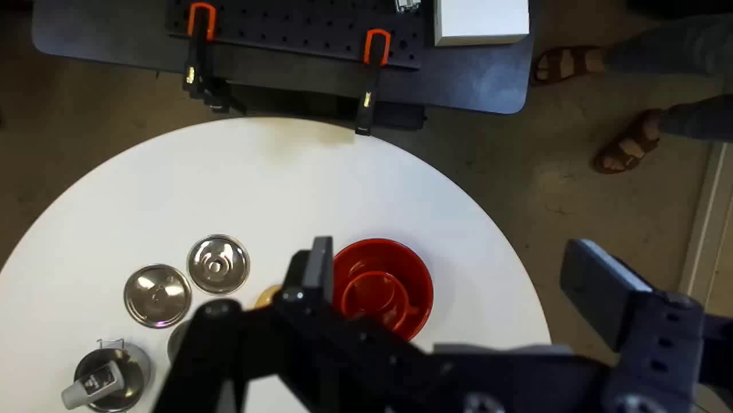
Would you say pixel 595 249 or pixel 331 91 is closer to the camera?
pixel 595 249

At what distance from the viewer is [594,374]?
8.8cm

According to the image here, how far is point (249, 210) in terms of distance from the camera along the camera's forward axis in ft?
2.093

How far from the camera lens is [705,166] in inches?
58.75

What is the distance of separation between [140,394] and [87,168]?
1027 mm

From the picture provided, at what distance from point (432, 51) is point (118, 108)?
122.0 cm

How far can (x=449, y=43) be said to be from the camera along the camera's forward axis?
0.524 m

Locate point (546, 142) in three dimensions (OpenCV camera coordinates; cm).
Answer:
(61.4, -22.9, 146.3)

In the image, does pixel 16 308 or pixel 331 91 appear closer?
pixel 331 91

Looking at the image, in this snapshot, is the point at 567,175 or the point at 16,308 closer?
the point at 16,308

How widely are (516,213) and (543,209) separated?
97mm

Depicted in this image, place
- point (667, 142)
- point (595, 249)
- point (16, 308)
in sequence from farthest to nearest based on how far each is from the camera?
point (667, 142) → point (16, 308) → point (595, 249)

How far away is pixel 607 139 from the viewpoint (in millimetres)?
1469

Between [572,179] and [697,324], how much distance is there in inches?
59.50

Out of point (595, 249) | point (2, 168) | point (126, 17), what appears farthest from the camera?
point (2, 168)

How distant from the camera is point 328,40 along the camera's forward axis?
0.518 m

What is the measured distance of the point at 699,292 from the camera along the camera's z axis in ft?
4.815

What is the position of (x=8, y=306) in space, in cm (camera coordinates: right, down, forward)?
(-54.4, 14.7, 63.5)

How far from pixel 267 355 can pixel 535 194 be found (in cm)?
149.1

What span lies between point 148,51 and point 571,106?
1362mm

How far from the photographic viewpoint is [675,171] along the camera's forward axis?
1.490m

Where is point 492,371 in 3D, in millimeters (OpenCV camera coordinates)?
(27, 36, 91)

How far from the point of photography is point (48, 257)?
0.632 metres
